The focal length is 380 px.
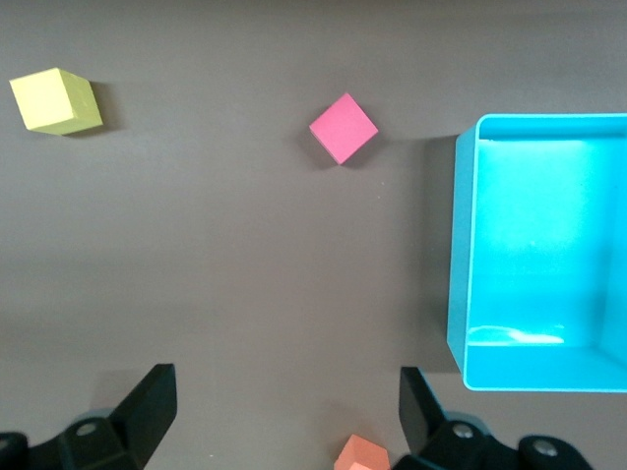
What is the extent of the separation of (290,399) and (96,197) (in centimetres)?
40.7

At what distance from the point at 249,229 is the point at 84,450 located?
0.44m

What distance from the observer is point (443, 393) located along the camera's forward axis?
0.56m

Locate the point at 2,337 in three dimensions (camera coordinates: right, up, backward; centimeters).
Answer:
(-47.1, -15.6, -57.5)

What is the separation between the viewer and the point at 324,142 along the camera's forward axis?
454 mm

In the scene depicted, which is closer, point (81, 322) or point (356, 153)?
point (356, 153)

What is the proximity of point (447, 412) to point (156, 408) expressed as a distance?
54.1 centimetres

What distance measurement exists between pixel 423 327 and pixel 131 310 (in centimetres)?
42.7

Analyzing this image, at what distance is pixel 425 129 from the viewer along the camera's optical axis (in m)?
0.50

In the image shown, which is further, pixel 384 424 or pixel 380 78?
pixel 384 424

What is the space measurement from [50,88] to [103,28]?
11.1cm

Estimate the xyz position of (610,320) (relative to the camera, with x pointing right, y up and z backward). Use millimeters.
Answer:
(401, -115, -505)

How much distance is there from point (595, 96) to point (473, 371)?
38.8 cm

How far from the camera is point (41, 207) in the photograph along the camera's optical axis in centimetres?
54.1

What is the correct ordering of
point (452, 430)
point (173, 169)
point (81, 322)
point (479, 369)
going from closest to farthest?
1. point (452, 430)
2. point (479, 369)
3. point (173, 169)
4. point (81, 322)

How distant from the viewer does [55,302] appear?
0.56m

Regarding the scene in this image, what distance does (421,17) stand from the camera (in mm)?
480

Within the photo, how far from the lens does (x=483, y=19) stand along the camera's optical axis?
478mm

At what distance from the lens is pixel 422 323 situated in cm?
54.3

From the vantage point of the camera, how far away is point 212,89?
1.658ft

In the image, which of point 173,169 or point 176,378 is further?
point 176,378

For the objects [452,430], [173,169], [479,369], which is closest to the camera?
[452,430]

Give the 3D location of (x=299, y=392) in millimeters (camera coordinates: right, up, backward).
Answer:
(-21, -237, -568)
